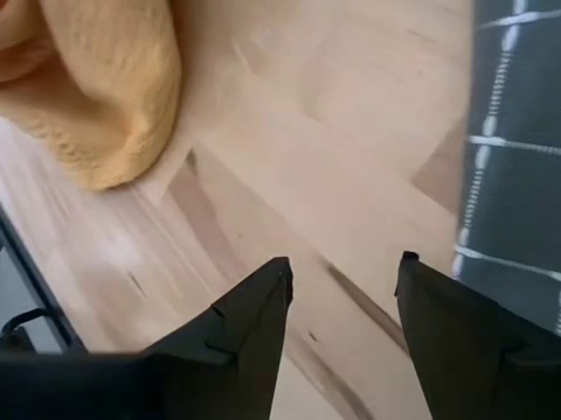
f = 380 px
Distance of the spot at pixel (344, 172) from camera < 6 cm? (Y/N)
N
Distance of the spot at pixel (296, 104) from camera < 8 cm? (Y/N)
N
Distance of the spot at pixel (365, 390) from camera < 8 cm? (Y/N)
N
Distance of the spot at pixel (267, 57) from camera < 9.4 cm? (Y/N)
N
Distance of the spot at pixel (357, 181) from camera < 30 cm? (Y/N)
Y
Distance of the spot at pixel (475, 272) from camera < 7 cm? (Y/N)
N
